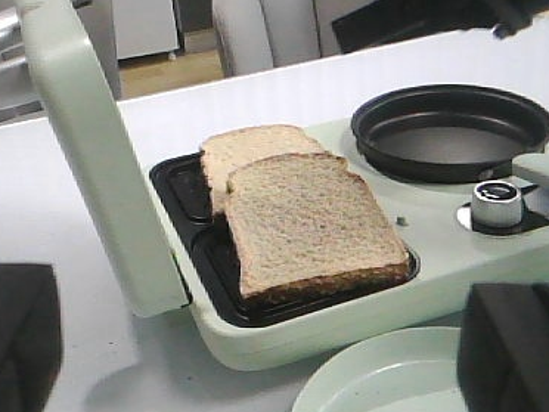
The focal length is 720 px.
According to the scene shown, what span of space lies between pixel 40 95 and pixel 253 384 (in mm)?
233

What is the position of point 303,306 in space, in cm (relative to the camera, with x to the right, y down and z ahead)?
(1.7, 6.0, 44.4)

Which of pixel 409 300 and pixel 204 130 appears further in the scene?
pixel 204 130

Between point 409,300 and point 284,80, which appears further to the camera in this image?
point 284,80

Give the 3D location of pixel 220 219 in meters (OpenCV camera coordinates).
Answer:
(-0.039, 0.009, 0.520)

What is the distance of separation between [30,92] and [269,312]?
0.188m

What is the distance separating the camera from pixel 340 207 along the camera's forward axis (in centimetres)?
49.5

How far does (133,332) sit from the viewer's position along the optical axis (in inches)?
20.54

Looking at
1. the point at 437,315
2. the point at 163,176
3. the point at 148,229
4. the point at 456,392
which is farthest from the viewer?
the point at 163,176

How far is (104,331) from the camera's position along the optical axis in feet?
1.726

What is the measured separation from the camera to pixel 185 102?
90.9 cm

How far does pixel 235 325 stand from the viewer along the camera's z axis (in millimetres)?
432

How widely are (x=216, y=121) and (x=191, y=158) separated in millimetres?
218

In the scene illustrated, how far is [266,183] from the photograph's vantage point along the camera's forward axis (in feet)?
1.697

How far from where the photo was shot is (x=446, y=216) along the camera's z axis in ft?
1.693

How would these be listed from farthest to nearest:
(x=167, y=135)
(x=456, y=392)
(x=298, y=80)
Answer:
(x=298, y=80), (x=167, y=135), (x=456, y=392)

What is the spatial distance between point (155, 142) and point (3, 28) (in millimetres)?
361

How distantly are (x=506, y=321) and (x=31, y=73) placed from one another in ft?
0.957

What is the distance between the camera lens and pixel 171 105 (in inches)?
35.55

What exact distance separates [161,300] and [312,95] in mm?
547

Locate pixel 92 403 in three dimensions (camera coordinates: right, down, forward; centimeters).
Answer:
(-11.5, 12.5, 46.9)

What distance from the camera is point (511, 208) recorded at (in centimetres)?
49.1
